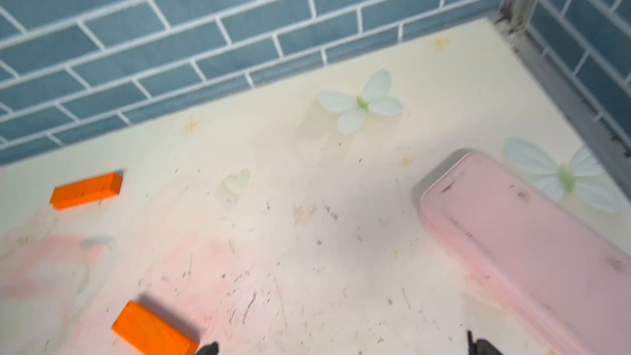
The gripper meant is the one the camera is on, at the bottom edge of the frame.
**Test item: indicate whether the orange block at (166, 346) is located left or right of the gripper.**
Hmm, left.

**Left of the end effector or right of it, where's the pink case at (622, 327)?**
right

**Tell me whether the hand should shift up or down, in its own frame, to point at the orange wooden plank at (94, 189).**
In the end effector's frame, pointing straight at the orange wooden plank at (94, 189) requires the gripper to move down.

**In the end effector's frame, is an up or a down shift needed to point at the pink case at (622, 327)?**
To aim directly at the pink case at (622, 327), the end effector must shift, in its own frame, down.

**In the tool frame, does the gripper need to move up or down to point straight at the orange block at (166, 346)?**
In the gripper's frame, the vertical direction toward the orange block at (166, 346) is down.

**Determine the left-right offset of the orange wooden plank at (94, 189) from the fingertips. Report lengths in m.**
0.327 meters left to line up with the orange wooden plank at (94, 189).

